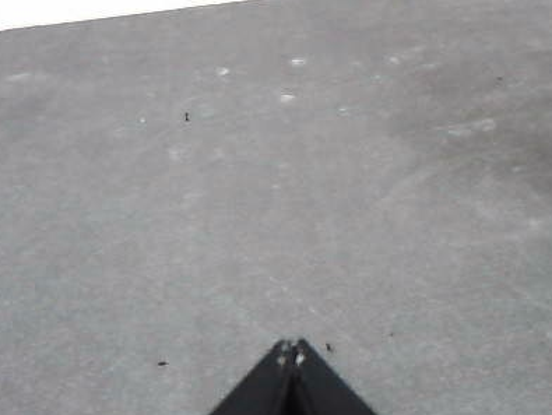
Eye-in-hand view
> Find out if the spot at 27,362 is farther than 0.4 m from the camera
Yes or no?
no
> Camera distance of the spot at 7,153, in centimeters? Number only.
45.9
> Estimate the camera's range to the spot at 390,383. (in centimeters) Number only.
25.0
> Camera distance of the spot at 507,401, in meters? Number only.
0.236
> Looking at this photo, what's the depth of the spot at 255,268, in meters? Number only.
0.319
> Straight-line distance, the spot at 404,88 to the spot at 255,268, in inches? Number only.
8.8
